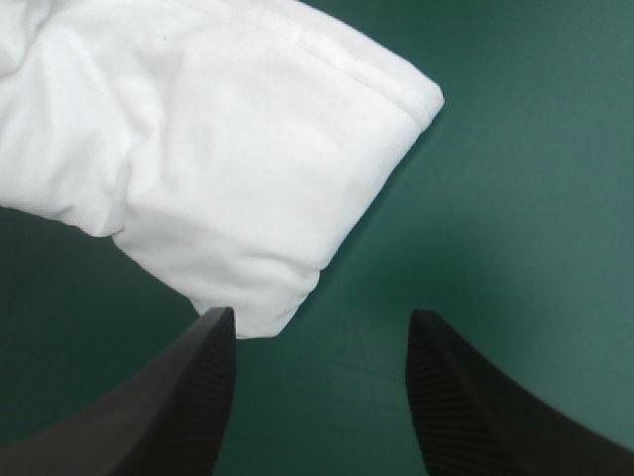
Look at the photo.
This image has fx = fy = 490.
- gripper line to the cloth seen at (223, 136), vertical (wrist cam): up 2.8 cm
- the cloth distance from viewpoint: 22.2 cm
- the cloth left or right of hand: left
